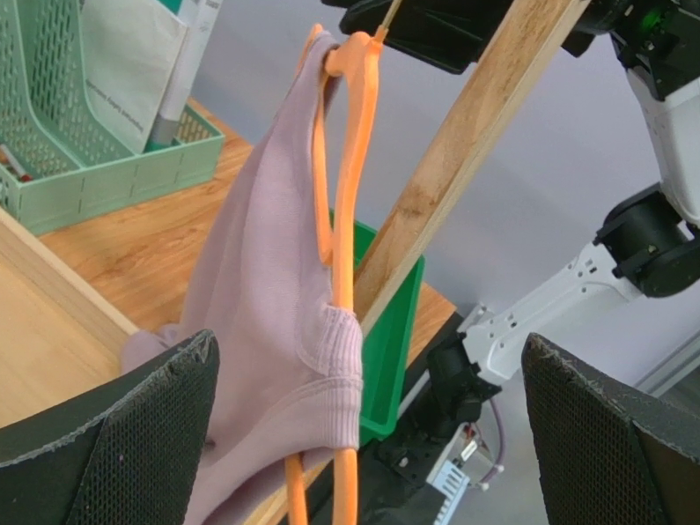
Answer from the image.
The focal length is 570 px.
The point at 564,5 sits 196 millimeters from the camera.
Of the point at 352,22 and the point at 177,73, the one in front from the camera's view is the point at 352,22.
The distance from the camera to the point at 199,412 is 133 millimeters.
The point at 466,227 sits 962 millimeters from the camera.
As for the point at 558,92 and the point at 477,208, the farther away is the point at 477,208.
